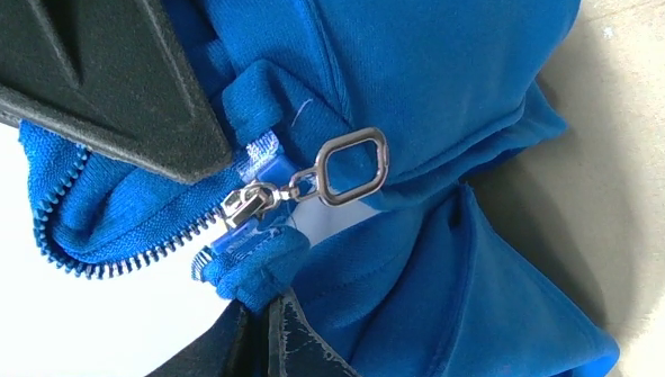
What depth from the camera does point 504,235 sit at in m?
0.40

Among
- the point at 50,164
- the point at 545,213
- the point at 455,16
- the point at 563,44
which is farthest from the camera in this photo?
the point at 545,213

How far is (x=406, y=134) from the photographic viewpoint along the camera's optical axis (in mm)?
146

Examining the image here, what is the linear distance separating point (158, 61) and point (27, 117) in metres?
0.03

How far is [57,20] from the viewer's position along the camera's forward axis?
9.8 centimetres

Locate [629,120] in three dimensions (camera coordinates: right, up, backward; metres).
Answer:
(0.181, 0.041, -0.314)

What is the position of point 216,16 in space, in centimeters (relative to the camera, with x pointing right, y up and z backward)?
(-2.8, 4.2, -11.7)

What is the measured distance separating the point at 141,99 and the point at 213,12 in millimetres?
29

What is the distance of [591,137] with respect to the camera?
333 millimetres

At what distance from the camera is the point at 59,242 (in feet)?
0.36

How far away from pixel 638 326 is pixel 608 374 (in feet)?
0.16

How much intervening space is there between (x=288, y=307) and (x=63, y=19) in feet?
0.27

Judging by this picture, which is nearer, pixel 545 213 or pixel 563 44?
pixel 563 44

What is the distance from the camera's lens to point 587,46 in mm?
320

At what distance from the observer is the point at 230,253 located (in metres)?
0.12

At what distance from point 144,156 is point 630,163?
0.31m

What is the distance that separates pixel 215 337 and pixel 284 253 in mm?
33

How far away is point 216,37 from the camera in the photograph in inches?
4.66

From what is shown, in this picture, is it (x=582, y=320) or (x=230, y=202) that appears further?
(x=582, y=320)

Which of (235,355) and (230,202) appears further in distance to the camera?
(230,202)

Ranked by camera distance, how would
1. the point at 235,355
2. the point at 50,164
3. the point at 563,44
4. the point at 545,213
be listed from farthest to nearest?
the point at 545,213 → the point at 563,44 → the point at 50,164 → the point at 235,355

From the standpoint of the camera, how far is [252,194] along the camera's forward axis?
4.76 inches

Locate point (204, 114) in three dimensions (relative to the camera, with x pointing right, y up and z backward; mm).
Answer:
(-30, 17, -111)
